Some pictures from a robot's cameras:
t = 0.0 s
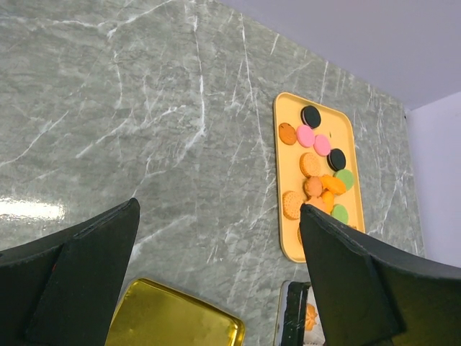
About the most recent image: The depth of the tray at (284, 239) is 46.6 cm.
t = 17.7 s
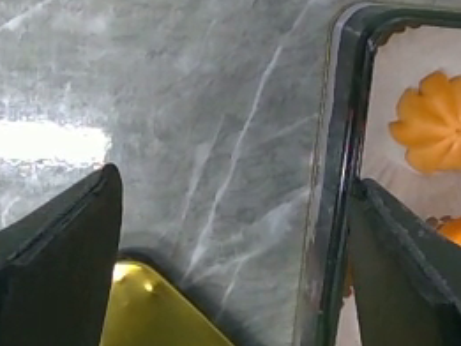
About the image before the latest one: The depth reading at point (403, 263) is 7.2 cm.
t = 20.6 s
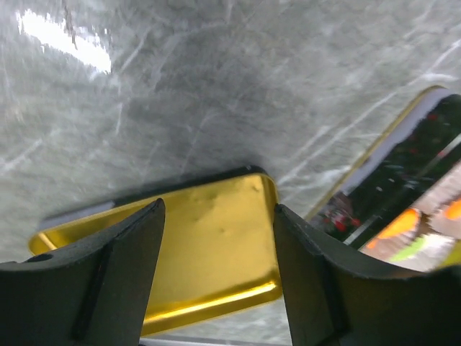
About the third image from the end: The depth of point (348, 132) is 62.3 cm.
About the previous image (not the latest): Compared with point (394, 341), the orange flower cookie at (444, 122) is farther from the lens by 16.9 cm.
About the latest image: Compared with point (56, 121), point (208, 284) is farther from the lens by 12.4 cm.
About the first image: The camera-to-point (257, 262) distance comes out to 43.1 cm.
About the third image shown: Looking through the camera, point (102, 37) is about 13.7 cm away.
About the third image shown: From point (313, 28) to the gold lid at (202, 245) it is 18.3 cm.
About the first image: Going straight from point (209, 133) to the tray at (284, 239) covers 21.1 cm.
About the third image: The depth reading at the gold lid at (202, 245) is 24.5 cm.
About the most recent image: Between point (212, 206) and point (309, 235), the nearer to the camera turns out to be point (309, 235).
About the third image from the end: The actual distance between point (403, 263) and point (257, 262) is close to 37.6 cm.
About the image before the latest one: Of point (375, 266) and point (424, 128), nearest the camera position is point (375, 266).
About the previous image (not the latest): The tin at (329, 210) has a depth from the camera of 25.5 cm.
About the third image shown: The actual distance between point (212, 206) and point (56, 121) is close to 11.8 cm.
